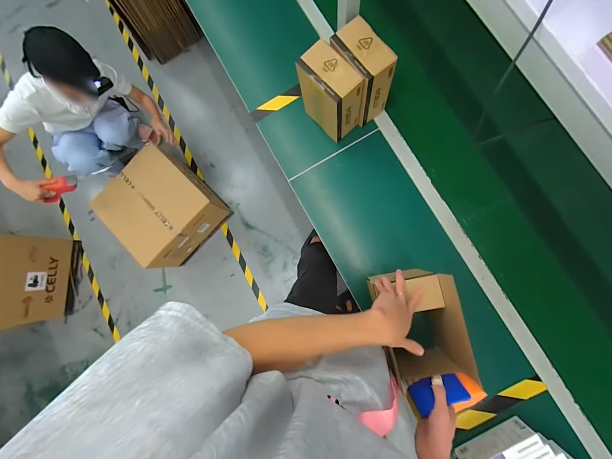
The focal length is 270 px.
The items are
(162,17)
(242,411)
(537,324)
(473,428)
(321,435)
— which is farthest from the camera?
(162,17)

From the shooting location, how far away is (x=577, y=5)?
29.0cm

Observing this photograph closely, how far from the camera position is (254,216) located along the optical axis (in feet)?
5.44

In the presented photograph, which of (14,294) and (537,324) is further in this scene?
(14,294)

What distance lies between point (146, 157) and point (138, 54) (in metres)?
1.01

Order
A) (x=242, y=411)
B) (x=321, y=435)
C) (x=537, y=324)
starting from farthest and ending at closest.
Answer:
(x=537, y=324) → (x=321, y=435) → (x=242, y=411)

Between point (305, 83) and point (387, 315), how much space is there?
0.56 m

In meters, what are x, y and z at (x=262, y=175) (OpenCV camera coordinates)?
(-0.256, -0.325, 1.595)

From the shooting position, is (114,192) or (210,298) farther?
(210,298)

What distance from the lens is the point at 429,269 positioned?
779mm

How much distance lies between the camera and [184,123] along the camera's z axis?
179.0cm

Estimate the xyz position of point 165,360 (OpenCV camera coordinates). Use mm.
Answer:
(-130, 122, 248)

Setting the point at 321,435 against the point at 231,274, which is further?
the point at 231,274

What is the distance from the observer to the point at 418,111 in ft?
2.51

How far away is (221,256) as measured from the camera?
1.57 m

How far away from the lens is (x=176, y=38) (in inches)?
65.75

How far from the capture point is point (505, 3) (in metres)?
0.32

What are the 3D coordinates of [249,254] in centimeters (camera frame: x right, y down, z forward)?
(-32.6, 14.7, 156.4)

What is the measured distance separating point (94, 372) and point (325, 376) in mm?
295

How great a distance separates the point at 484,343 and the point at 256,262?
1.14 meters

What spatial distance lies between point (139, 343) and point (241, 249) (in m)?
1.35

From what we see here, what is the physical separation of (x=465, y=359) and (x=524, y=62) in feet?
1.61

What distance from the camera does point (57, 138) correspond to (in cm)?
146.6
